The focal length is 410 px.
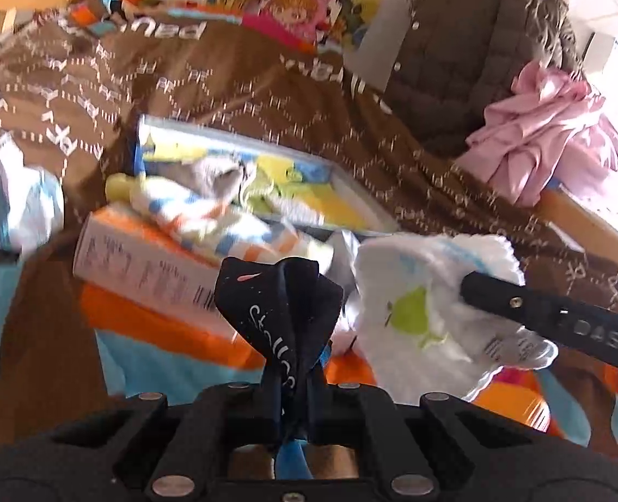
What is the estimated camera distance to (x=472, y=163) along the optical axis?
2.507 feet

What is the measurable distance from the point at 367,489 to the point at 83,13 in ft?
3.63

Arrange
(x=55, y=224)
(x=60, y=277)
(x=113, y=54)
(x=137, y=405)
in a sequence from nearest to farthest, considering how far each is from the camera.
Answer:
(x=137, y=405), (x=60, y=277), (x=55, y=224), (x=113, y=54)

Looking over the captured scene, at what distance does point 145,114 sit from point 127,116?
33 mm

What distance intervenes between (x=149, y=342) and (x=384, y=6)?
1369 mm

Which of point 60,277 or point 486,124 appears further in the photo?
point 486,124

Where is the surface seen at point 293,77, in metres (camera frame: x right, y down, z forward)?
(-0.030, -0.375, 0.822)

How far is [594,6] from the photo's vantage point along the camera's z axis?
1278mm

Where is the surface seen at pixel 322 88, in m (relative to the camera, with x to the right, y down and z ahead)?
(0.030, -0.355, 0.840)

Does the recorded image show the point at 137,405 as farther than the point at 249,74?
No

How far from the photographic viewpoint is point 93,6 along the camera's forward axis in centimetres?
80.7

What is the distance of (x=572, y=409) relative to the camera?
315mm

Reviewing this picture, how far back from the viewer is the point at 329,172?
0.71 metres

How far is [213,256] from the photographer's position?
266mm

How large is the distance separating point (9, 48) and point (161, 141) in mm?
346

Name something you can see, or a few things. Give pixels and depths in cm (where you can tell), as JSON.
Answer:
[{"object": "striped sock", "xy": [201, 222], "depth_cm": 28.9}, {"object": "black cloth", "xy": [281, 310]}, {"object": "grey cloth", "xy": [218, 177], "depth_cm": 44.8}, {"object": "brown patterned duvet", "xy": [233, 81], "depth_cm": 73.4}, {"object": "flat tray", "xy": [344, 184], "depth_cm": 68.2}]

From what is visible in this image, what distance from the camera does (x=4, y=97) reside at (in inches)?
11.38

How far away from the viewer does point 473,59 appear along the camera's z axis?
90.7cm
